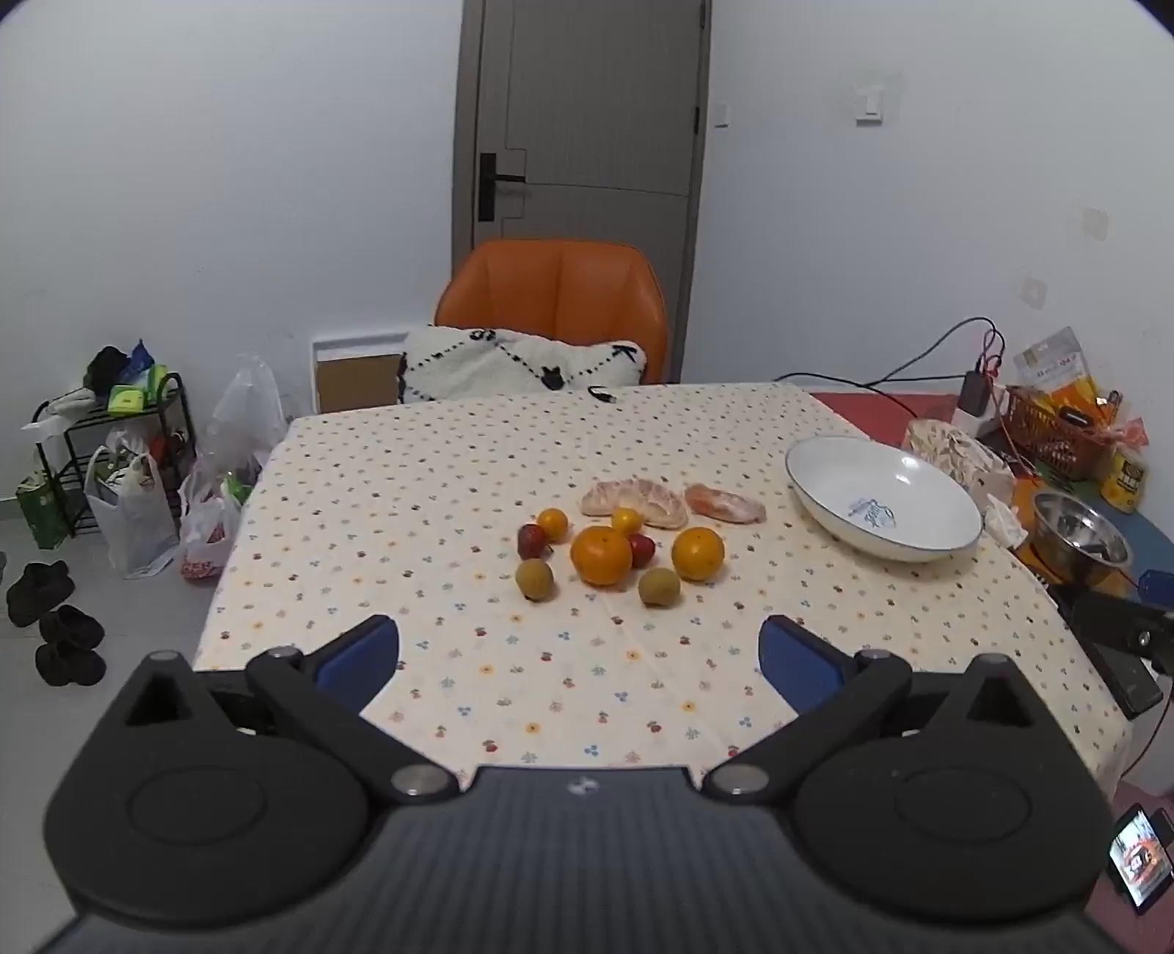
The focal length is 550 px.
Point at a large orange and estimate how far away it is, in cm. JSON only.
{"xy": [698, 551], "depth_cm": 37.7}
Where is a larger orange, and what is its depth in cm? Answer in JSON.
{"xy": [601, 555], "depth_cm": 36.5}
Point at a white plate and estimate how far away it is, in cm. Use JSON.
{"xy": [886, 501], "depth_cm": 49.1}
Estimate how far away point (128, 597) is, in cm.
126.1
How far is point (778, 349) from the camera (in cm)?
152.0
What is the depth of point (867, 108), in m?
0.942
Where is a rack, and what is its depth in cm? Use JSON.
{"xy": [177, 465], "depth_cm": 146.2}
